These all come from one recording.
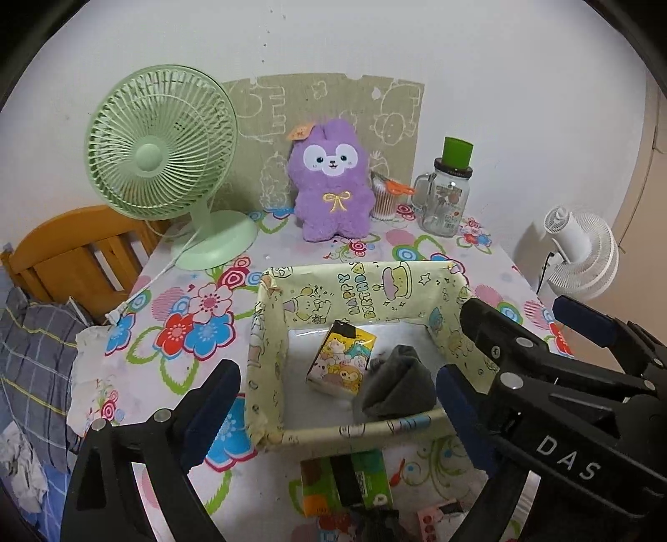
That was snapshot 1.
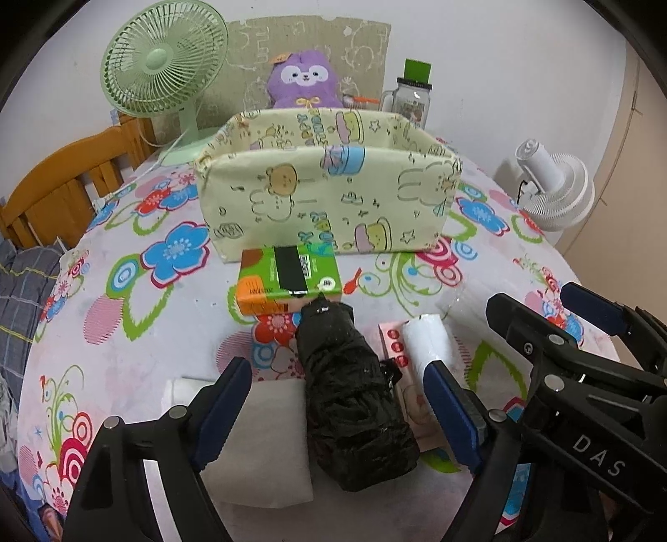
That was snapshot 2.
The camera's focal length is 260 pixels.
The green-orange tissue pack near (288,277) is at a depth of 17.1 centimetres.
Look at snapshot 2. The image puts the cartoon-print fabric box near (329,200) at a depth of 17.2 centimetres.
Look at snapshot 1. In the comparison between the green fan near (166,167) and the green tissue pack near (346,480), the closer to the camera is the green tissue pack.
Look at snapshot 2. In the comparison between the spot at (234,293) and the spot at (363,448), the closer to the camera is the spot at (363,448).
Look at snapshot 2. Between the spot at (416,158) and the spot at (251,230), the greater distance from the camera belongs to the spot at (251,230).
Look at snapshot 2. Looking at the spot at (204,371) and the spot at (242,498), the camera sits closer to the spot at (242,498).
